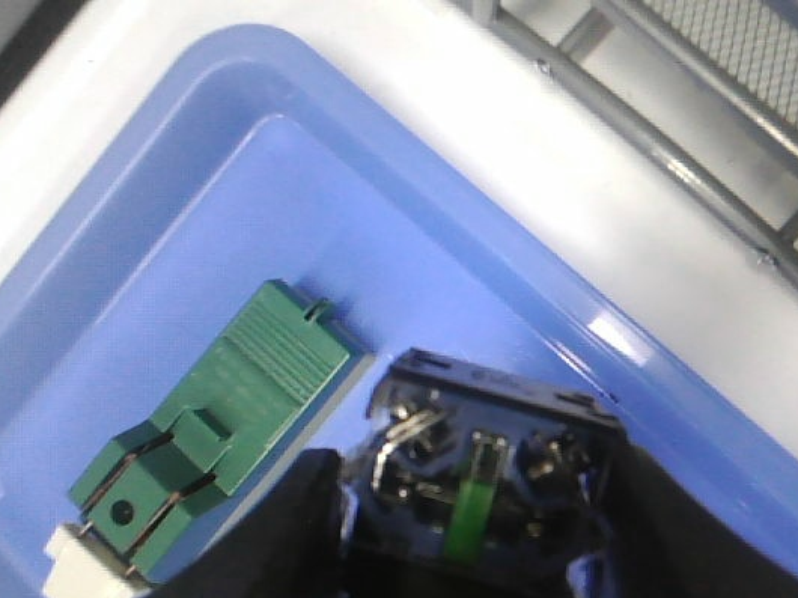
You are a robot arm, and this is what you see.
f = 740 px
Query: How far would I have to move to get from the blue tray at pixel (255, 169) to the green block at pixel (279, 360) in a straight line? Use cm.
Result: around 9 cm
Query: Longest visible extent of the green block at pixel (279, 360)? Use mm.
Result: around 108 mm
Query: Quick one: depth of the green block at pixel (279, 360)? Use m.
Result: around 0.26 m
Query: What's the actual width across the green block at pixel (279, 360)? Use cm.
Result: around 4 cm
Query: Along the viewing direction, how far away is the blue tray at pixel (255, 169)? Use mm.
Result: around 301 mm
